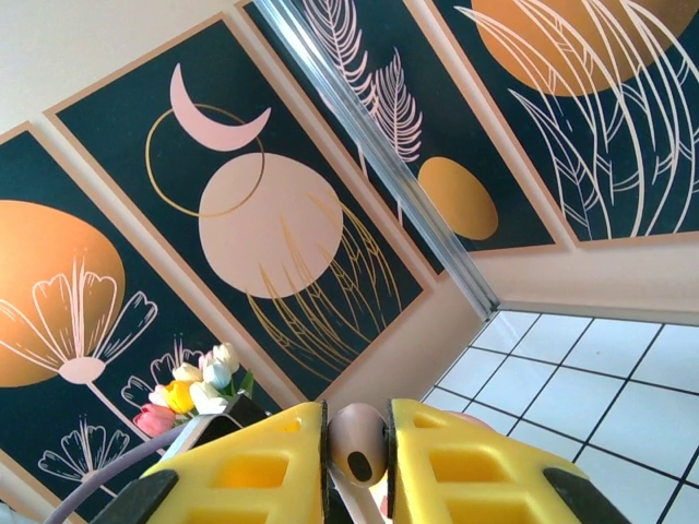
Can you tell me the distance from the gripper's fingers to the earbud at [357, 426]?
About 0.004 m from the earbud at [357, 426].
